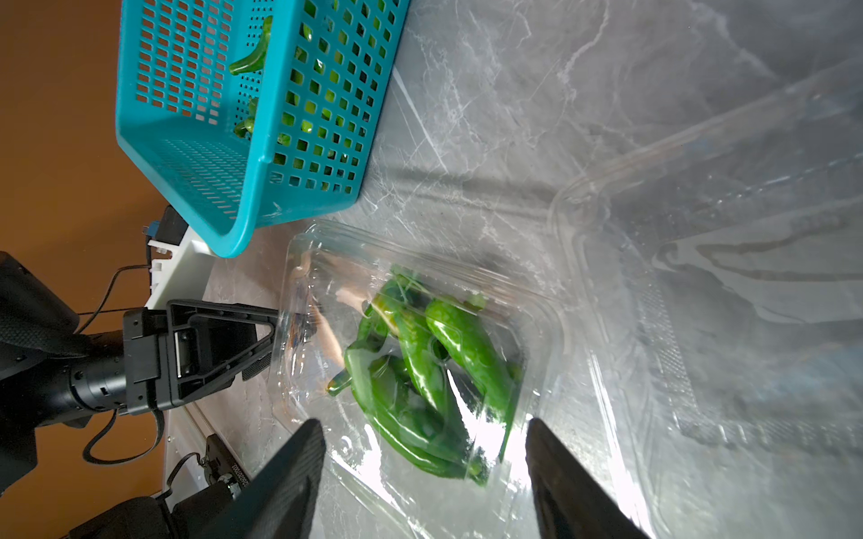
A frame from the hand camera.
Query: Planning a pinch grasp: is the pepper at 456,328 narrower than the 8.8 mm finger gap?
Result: No.
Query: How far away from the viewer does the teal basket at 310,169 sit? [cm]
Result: 20.4 cm.
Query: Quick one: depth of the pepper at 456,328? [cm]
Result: The camera is 16.4 cm from the pepper at 456,328.
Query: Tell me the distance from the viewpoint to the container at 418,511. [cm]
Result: 22.3 cm, roughly.
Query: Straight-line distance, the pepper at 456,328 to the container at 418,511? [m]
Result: Somewhere around 0.152 m.
